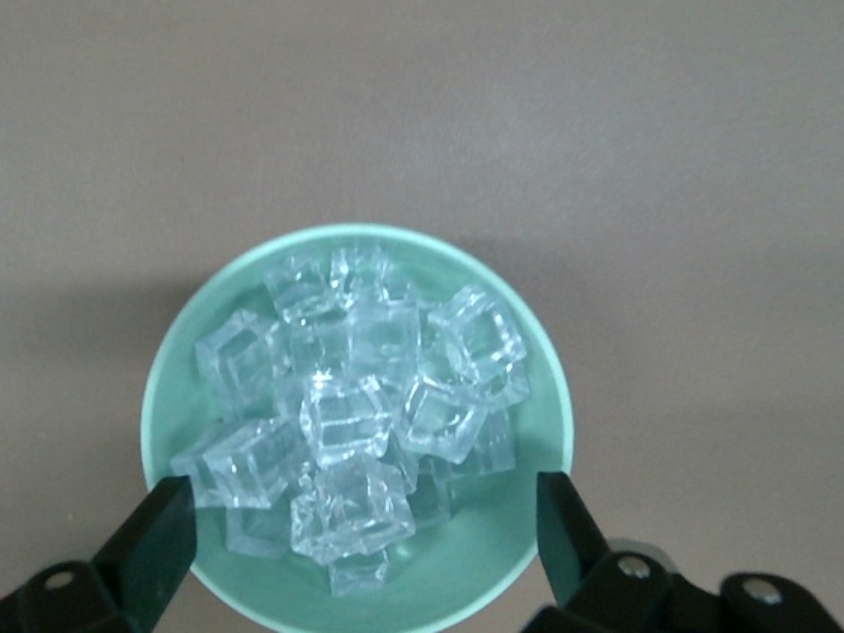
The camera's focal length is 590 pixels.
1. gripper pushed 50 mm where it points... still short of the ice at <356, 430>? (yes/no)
no
